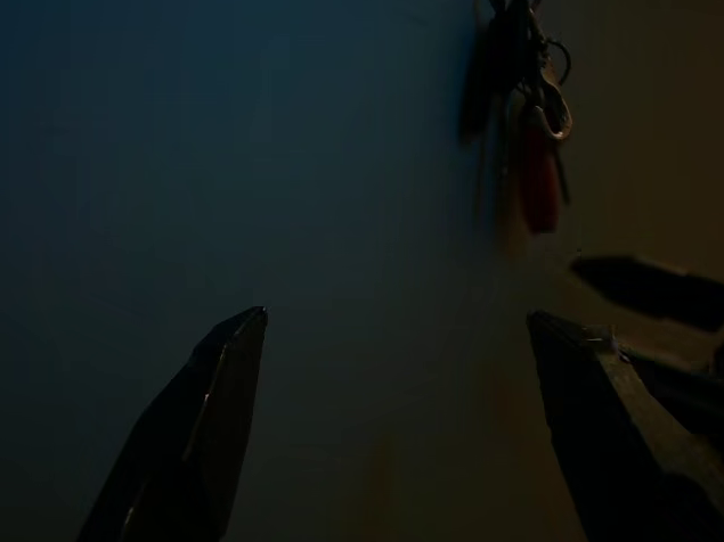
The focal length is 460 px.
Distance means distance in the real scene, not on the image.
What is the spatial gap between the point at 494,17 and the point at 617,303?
146mm

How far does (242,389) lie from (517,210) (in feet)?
0.562

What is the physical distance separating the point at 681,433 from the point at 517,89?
17.5cm

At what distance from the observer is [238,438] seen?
8.8 cm

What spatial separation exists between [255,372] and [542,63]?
17.5cm

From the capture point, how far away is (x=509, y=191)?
0.216 m

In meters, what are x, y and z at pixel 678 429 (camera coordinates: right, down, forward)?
(0.047, 0.024, 0.067)

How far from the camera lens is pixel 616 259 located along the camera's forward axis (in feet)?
0.718

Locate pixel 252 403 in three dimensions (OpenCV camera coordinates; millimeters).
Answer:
(-24, 29, 99)

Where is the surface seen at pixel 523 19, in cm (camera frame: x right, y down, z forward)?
(6.7, -10.4, 18.7)

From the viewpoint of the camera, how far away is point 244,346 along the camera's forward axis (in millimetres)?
93

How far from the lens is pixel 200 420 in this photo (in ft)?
0.234

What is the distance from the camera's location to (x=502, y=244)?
0.713 ft

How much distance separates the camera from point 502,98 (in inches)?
8.06

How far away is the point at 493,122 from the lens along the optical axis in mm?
206

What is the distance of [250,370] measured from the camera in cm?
9.7
